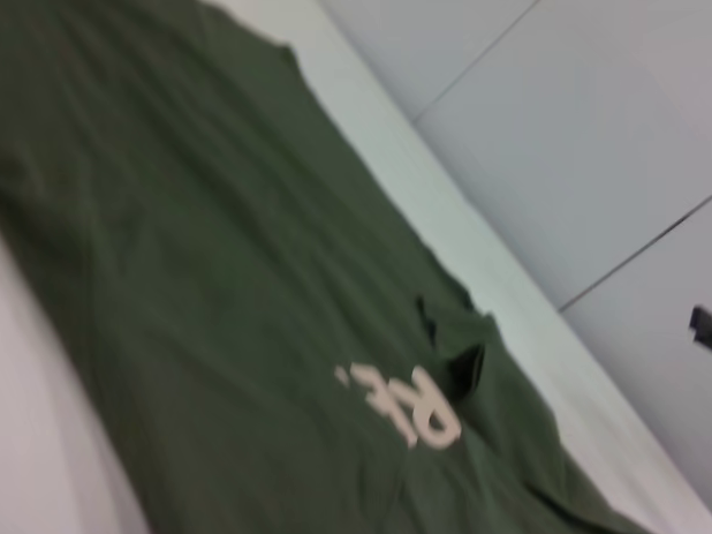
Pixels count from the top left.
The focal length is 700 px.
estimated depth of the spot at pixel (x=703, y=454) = 35.7 inches
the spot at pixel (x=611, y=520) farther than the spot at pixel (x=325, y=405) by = 7.0 inches
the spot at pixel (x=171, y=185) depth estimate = 15.5 inches
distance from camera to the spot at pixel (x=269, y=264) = 16.3 inches
